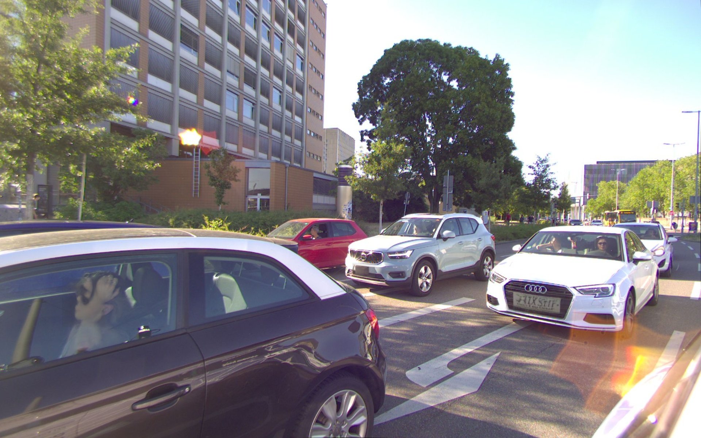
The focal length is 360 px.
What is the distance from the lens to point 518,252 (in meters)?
5.81

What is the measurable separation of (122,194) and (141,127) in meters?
6.99

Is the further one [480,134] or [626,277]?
[480,134]

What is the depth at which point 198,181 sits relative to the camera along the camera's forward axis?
28.4 m

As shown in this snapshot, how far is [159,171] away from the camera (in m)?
29.4

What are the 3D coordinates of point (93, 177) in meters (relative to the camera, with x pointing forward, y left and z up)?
(25.13, 17.50, 2.48)

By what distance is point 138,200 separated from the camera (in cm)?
2881

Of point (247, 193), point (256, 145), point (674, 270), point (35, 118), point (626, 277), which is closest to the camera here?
point (626, 277)

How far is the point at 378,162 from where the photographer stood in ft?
49.1

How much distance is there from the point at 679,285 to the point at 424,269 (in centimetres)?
618

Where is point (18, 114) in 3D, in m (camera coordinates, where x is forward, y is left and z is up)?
(7.72, 6.98, 2.05)

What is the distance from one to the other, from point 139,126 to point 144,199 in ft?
18.8

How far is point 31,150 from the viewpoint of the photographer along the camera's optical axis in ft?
25.1

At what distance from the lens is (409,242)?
7.11 metres

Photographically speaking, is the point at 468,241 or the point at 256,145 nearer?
the point at 468,241

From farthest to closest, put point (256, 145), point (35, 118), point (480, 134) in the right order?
point (256, 145)
point (480, 134)
point (35, 118)

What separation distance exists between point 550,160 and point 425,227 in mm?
28776

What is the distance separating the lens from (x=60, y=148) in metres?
7.61

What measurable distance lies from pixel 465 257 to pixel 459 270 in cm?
38

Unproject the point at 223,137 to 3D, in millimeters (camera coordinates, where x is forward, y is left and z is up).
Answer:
(39587, 13368, 8096)

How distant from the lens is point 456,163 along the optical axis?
3201 cm

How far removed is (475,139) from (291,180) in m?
18.1

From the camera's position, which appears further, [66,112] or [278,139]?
[278,139]
